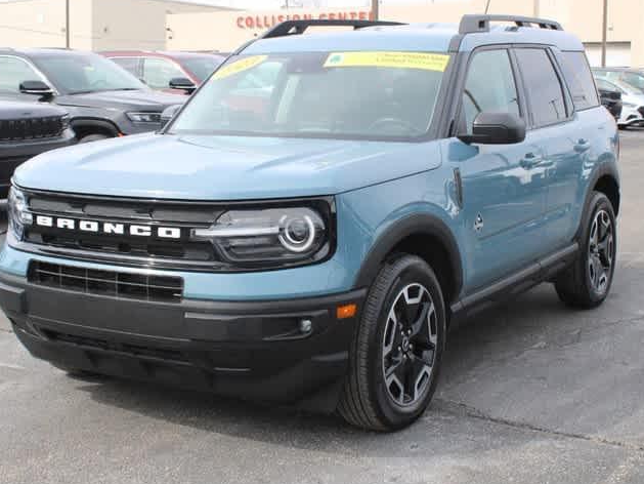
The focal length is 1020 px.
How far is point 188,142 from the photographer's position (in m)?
5.09

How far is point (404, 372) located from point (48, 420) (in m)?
1.64

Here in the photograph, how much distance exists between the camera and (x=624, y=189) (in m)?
13.8

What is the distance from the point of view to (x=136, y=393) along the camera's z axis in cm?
501

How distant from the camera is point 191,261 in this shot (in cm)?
404

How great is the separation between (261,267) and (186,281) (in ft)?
0.98

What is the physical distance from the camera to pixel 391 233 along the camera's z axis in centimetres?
433

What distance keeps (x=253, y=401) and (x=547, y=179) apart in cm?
228

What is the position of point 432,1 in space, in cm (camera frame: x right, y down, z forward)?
(764, -1659, 7048)

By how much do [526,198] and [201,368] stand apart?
2353 millimetres

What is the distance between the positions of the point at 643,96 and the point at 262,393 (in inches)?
1004

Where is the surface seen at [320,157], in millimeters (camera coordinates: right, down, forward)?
(-5, -369, 4451)

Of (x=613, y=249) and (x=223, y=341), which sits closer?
(x=223, y=341)

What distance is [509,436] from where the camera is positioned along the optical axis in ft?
14.7

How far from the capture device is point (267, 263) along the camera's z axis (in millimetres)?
4013

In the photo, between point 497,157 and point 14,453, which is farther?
point 497,157

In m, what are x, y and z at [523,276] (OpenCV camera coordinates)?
(1.12, 0.19, 5.72)

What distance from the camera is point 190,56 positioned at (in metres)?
16.0

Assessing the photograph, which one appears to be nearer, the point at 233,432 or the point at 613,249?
the point at 233,432

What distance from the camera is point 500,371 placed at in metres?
5.46

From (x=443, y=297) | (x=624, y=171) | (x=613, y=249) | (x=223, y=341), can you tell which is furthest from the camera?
(x=624, y=171)

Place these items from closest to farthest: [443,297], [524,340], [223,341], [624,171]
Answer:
[223,341], [443,297], [524,340], [624,171]

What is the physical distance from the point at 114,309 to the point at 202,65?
12163mm
